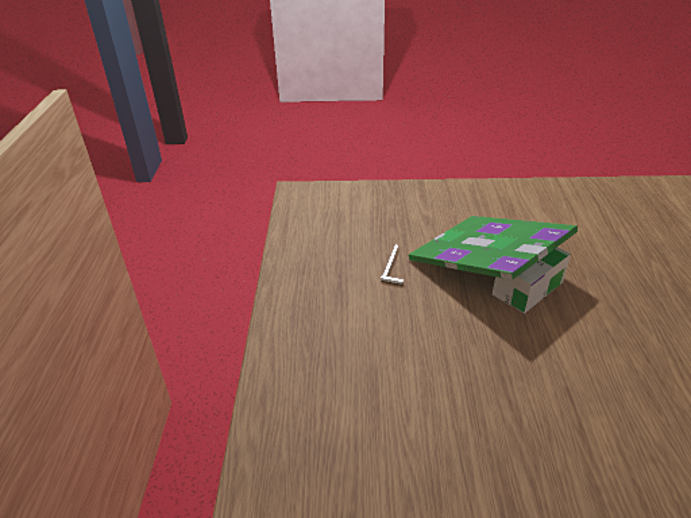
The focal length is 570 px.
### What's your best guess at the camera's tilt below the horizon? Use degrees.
38

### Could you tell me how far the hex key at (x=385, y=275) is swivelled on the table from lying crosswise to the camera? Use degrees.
73

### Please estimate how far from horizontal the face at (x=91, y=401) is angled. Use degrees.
90

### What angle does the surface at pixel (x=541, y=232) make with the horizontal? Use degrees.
22

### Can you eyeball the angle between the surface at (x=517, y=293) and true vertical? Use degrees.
0

